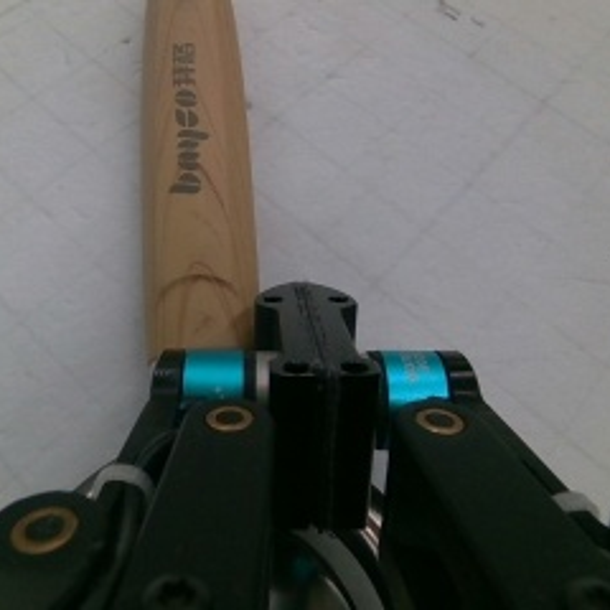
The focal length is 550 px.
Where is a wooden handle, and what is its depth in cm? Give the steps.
Position in the image: (196, 146)
Edge pixels: (142, 180), (249, 177)
Span in pixels = sqrt((249 - 142)**2 + (180 - 177)**2) = 107 px
True span ~ 2.2 cm
Depth = focal length * true span / span in pixels = 550 * 2.2 / 107 = 11.3 cm
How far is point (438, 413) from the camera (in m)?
0.072
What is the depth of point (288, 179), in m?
0.136
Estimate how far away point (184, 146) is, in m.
0.114
